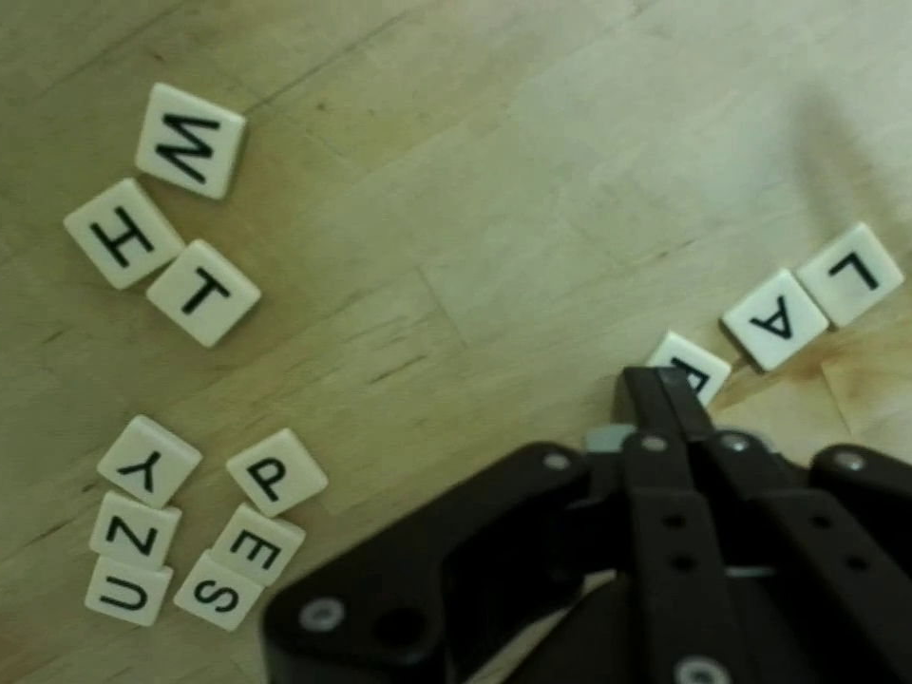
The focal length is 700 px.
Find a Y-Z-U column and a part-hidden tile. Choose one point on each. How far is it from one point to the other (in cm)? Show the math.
Y-Z-U column: pixel (134, 529), depth ≈ 17.9 cm
Part-hidden tile: pixel (698, 356), depth ≈ 17.0 cm
Offset in the image plane ≈ 15.0 cm
Depth offset = 17.9 - 17.0 = 0.9 cm
Total distance = √(offset in the image plane² + depth offset²) = √(15.0² + 0.9²) = 15.0 cm
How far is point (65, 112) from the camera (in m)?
0.149
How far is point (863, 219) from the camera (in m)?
0.162
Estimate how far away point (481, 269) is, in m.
0.163
